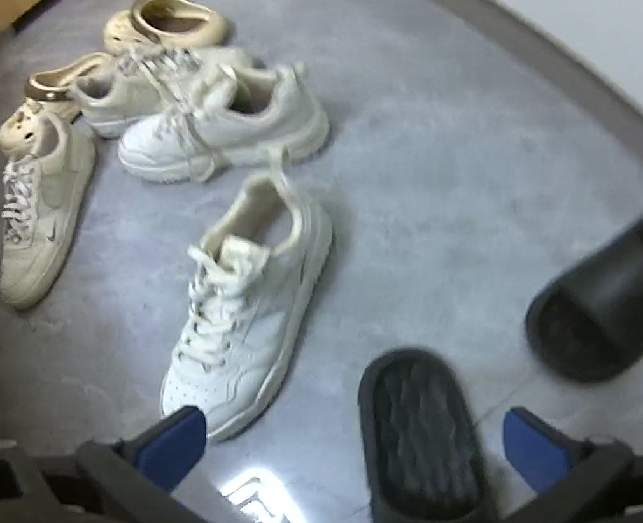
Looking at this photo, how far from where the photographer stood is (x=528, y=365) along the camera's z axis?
44.1cm

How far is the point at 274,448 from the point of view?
1.502 feet

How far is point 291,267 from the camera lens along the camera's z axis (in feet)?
1.463

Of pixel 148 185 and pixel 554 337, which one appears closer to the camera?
pixel 554 337

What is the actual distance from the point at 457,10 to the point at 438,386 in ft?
1.882

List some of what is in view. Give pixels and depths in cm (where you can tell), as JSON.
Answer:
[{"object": "cream lace-up shoe", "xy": [41, 217]}, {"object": "gray floor", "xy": [458, 185], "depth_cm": 53.8}]

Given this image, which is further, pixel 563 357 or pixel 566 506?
pixel 563 357

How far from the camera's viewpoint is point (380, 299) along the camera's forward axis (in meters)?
0.500

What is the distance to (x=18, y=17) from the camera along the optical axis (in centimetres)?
95.4

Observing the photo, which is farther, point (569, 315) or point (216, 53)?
point (216, 53)

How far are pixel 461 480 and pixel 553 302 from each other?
19.9 centimetres

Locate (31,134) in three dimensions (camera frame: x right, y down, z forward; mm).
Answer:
(-506, -229, 687)

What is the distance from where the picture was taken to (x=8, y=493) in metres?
0.075

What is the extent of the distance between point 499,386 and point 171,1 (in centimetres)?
79.0

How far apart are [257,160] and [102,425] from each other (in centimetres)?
37.9

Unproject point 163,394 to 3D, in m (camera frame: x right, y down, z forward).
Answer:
(-0.163, 0.132, 0.450)

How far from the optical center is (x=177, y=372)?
439mm

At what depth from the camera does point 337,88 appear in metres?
0.636
